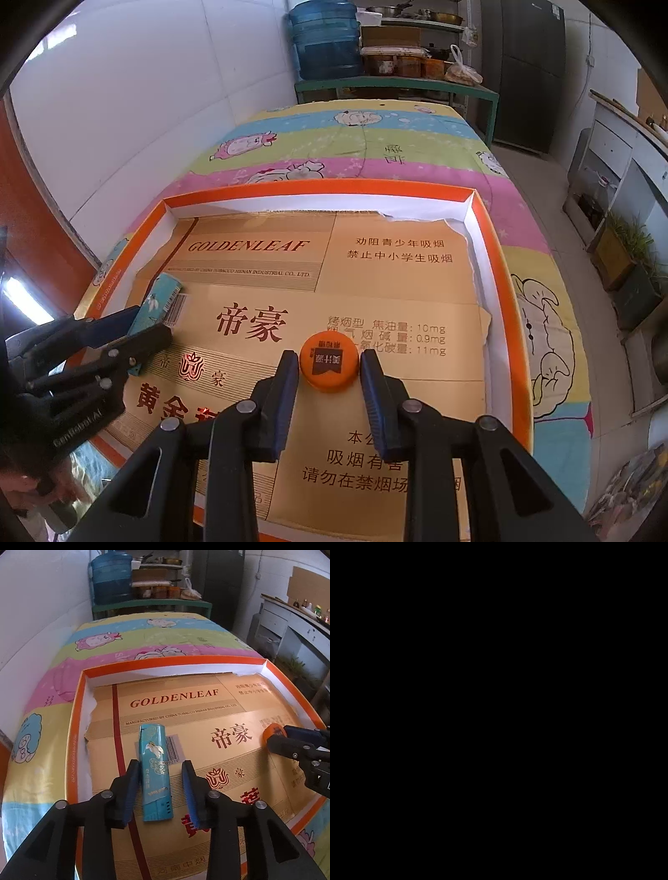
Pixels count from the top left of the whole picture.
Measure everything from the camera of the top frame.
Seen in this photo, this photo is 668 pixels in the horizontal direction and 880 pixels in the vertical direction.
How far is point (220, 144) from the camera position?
0.39 metres

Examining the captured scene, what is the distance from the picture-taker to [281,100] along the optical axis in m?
0.68

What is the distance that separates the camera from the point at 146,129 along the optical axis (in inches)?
10.22

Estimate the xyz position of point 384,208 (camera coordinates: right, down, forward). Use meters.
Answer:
(0.043, -0.066, 0.193)

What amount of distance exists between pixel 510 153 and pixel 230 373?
2.11 metres

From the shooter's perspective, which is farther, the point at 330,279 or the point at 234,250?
the point at 234,250

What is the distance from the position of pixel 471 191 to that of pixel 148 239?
29.2 centimetres

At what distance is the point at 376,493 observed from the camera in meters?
0.09

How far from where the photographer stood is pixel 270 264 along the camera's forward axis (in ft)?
0.58

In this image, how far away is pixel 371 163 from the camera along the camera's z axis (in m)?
0.26

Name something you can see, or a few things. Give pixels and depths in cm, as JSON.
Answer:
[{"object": "orange cap", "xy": [330, 367], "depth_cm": 11.7}]

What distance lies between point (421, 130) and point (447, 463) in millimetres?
418

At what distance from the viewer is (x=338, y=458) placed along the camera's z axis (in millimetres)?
104

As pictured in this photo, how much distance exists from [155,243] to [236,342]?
0.16 metres

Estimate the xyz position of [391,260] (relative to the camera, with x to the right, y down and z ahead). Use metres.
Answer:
(0.040, -0.021, 0.168)

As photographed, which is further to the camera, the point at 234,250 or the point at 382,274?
the point at 234,250

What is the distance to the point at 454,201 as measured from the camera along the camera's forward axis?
0.17 meters
